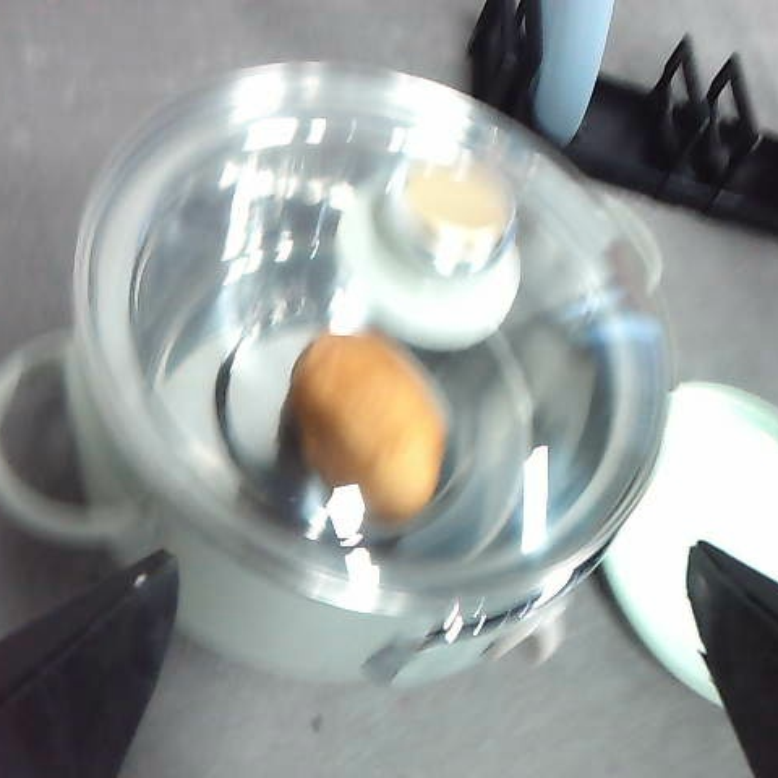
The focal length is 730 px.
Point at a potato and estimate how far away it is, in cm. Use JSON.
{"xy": [367, 414], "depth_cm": 31.1}
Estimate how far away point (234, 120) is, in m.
0.314
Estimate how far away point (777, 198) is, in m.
0.644
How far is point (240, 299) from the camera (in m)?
0.372
